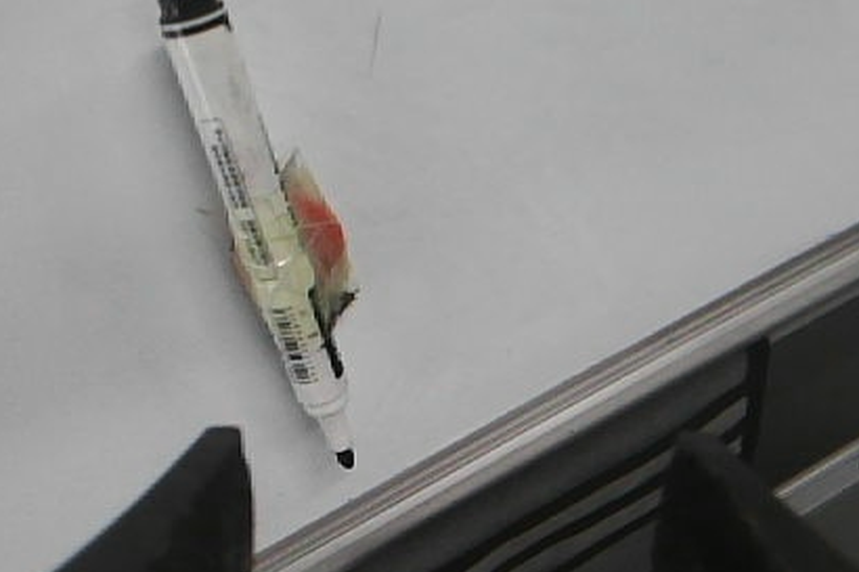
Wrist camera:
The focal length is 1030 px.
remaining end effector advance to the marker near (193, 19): 13.5 centimeters
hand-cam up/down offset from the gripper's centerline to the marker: 3.0 centimeters up
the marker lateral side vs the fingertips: left
